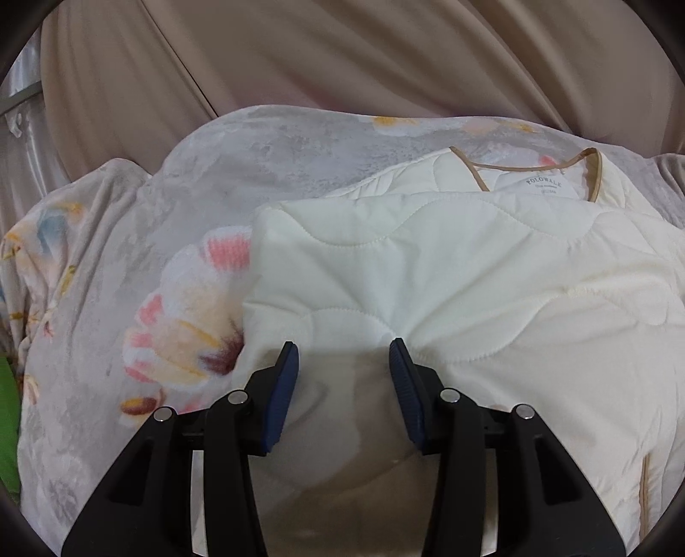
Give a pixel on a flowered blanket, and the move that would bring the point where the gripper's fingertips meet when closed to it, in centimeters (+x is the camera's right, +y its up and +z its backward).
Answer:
[127,265], offset (-25.3, 5.4, -10.9)

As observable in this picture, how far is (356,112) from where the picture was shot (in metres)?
0.325

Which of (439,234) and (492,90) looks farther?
(492,90)

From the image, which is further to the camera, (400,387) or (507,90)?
(507,90)

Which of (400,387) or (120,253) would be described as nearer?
(400,387)

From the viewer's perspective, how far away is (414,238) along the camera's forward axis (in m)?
0.132

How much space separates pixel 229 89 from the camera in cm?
29.3

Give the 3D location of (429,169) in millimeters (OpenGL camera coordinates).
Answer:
(71, 91, -193)

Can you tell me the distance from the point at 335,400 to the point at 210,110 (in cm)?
43.6

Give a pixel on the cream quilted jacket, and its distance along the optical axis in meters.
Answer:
(470,292), 0.127 meters

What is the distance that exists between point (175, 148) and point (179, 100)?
90 millimetres

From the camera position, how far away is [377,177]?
193mm

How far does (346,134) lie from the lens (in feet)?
0.973

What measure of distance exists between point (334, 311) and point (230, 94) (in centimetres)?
37.6

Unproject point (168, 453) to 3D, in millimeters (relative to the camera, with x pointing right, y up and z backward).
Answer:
(-47, -47, -49)

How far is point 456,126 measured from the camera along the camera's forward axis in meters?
0.285

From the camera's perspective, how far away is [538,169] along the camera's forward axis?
0.205 metres

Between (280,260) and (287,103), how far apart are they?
0.310 metres

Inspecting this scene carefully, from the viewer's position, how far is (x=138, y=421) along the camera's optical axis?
0.420ft
